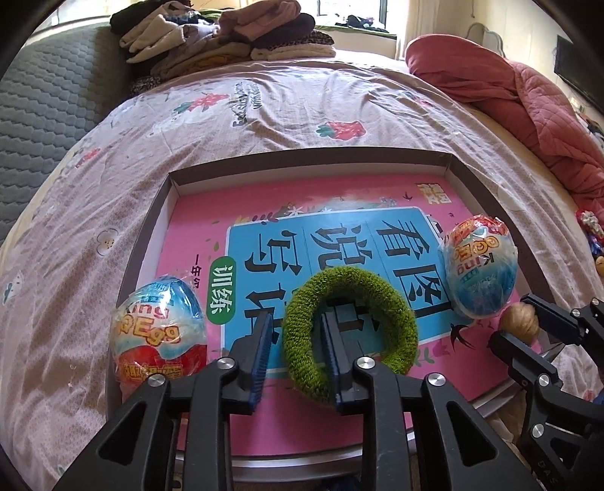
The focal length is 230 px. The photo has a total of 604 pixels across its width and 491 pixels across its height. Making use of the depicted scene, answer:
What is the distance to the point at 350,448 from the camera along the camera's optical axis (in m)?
0.09

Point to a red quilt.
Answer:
(529,98)

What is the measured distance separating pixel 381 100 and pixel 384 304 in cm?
41.3

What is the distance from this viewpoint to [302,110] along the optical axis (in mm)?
310

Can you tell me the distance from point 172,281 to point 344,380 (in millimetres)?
96

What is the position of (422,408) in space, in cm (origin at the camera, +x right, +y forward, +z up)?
(4.3, 6.0, -5.1)

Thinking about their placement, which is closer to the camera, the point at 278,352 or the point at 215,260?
the point at 278,352

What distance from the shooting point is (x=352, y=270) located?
127 millimetres

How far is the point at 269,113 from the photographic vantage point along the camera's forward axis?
0.30 meters

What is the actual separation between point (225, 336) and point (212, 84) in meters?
0.60

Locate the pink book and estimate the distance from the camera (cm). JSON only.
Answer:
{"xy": [196, 226], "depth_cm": 18.3}

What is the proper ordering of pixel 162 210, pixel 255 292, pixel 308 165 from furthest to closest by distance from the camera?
pixel 308 165 > pixel 162 210 > pixel 255 292

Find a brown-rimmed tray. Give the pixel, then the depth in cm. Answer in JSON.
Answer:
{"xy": [150, 234], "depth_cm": 15.6}

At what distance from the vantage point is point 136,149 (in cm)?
27.3

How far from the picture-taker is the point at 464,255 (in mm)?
112

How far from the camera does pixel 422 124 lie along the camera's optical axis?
0.30m

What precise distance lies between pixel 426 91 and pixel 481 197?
43.8 cm

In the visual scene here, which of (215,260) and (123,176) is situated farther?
(123,176)

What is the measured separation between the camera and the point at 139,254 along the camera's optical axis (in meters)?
0.14

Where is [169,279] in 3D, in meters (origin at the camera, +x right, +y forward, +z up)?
(-0.069, 0.112, -0.011)

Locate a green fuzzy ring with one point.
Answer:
(350, 324)
